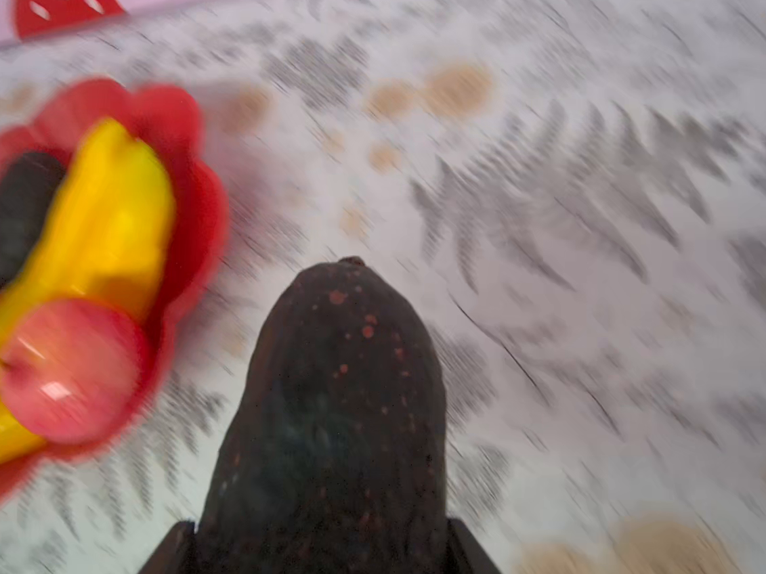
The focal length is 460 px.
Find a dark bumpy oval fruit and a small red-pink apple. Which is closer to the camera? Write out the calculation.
Dark bumpy oval fruit: pixel (35, 173), depth ~ 30.5 cm
Small red-pink apple: pixel (76, 354), depth ~ 19.8 cm
Compare the depths: 19.8 < 30.5
Closer to the camera: small red-pink apple
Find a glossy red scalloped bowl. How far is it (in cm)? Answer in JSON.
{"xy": [161, 117], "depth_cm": 28.8}
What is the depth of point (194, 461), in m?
0.246
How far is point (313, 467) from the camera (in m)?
0.073
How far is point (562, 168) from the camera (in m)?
0.235
